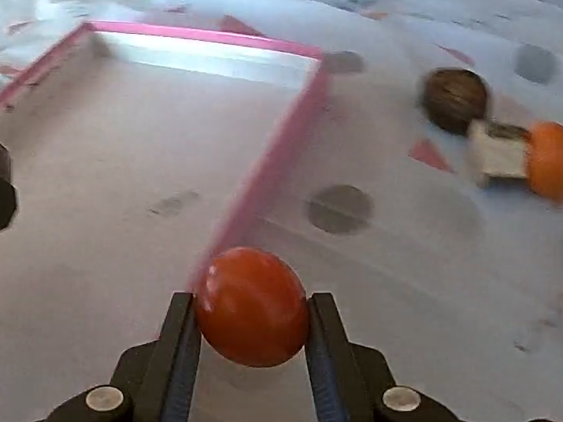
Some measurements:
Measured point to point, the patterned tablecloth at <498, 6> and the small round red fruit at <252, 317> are 36.0 centimeters apart.
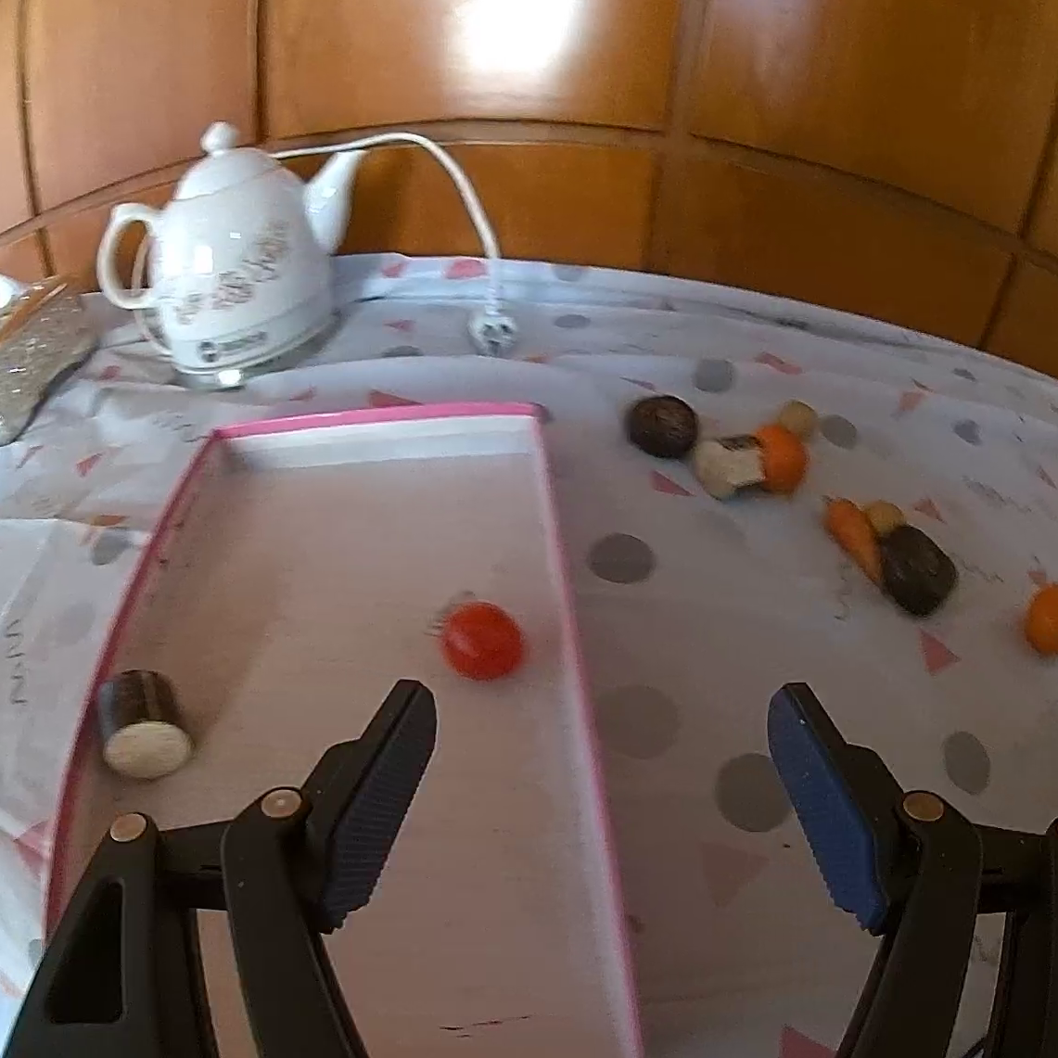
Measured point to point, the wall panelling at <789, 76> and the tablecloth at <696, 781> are 51.5 centimeters apart.
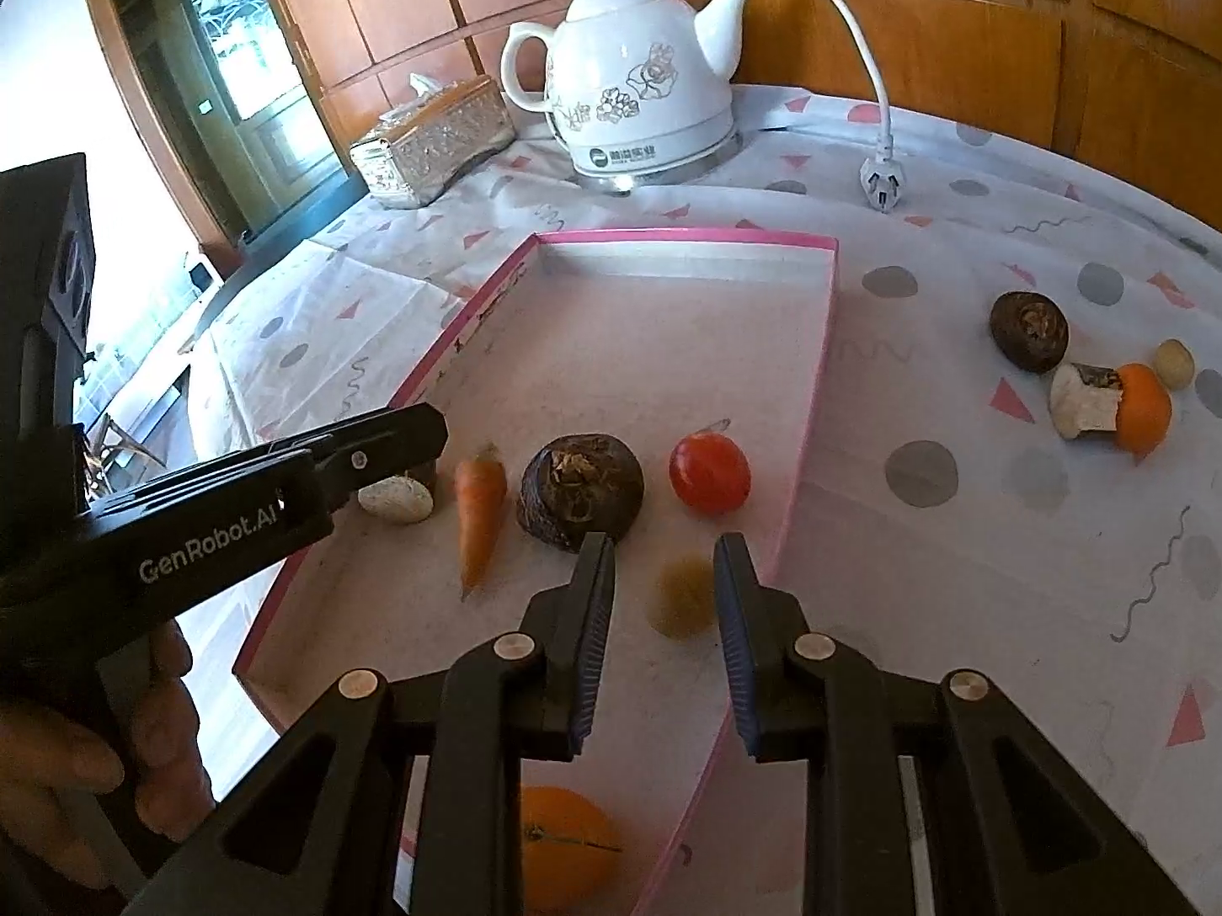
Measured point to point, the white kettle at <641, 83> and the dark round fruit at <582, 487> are 29.6 centimeters apart.
